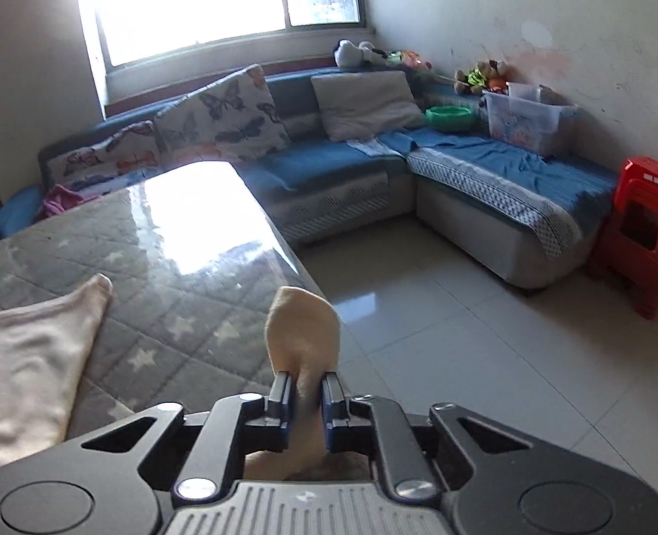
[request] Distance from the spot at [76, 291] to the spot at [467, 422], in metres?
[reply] About 0.360 m
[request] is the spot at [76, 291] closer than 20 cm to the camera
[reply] Nope
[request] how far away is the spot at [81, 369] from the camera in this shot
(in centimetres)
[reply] About 23.0 cm
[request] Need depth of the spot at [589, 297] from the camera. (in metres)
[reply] About 1.220 m
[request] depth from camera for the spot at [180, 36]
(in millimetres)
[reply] About 2239 mm
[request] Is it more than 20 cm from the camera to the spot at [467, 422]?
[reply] Nope
